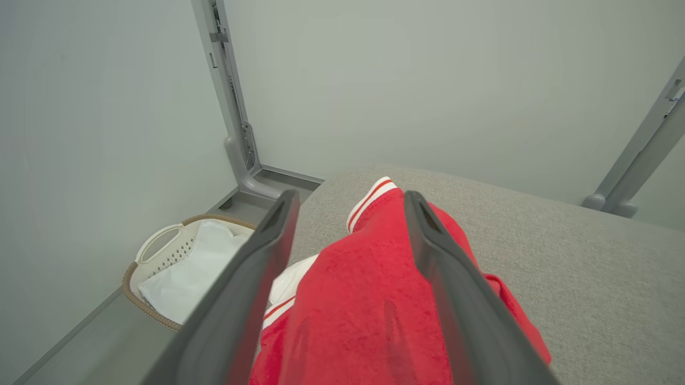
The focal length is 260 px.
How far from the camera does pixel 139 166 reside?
529 mm

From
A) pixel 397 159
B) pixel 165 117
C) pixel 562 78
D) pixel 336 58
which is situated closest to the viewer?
pixel 562 78

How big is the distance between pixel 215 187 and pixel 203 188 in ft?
0.143

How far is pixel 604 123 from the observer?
1.622ft

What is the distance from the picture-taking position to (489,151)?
0.613 m

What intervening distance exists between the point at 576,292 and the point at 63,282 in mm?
757

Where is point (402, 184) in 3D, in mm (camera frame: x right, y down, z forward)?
(89, -1, 392)

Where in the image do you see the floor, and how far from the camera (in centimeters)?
(96, 341), 48.6 centimeters

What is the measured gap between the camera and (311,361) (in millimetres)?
140

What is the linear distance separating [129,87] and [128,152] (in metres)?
0.125

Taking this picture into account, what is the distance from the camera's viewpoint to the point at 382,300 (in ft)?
0.493

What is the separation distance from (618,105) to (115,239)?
1.021 metres

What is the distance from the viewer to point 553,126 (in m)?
0.533

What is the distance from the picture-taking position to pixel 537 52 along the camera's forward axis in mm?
476

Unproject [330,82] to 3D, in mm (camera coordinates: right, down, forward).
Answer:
(-32, -264, 670)

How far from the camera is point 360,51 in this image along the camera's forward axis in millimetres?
599

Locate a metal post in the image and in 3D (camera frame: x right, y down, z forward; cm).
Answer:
(235,123), at (-33.0, -18.8, 79.4)

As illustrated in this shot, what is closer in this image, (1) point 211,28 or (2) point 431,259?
(2) point 431,259

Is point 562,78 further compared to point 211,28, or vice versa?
point 211,28
